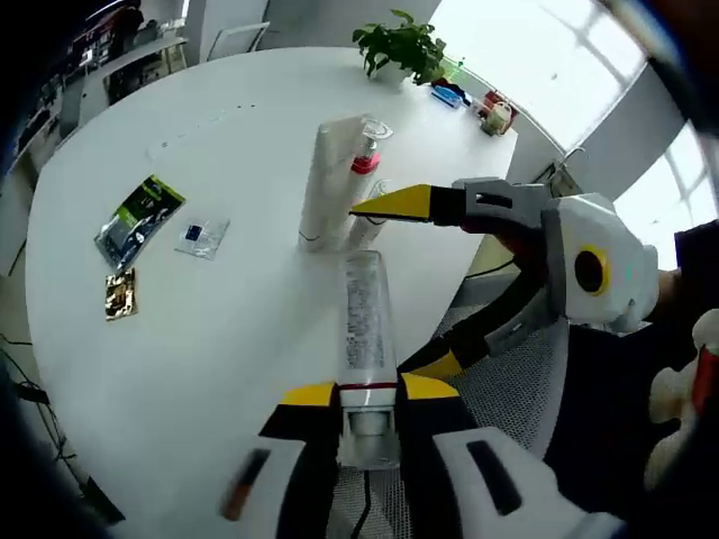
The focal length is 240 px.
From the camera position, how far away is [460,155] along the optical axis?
1.989ft

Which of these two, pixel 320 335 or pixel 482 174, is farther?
pixel 482 174

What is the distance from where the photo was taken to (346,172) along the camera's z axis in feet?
0.71

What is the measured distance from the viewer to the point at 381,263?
0.460 feet

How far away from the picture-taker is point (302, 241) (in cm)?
28.9

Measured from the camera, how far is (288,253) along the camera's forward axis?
29.8 centimetres

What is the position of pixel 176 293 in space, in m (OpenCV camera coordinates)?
(-0.229, 0.030, 0.223)

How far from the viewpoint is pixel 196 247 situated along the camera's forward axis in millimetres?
254

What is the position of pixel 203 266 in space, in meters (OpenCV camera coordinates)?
(-0.202, -0.003, 0.250)

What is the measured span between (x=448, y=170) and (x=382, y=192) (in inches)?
15.72

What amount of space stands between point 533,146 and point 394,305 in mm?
2283

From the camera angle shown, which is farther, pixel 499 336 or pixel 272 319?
pixel 272 319

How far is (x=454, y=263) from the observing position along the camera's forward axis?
1.273 ft

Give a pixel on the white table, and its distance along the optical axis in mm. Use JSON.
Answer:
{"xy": [225, 361], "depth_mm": 215}

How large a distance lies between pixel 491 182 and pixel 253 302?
0.26 meters

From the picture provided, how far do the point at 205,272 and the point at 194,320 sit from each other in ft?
0.20

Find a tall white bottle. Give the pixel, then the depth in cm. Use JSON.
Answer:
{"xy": [330, 185], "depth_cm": 21.0}

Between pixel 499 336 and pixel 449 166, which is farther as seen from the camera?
pixel 449 166

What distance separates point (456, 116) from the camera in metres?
0.82

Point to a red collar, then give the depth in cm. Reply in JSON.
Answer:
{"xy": [365, 163], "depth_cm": 22.7}

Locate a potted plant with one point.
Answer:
(399, 45)
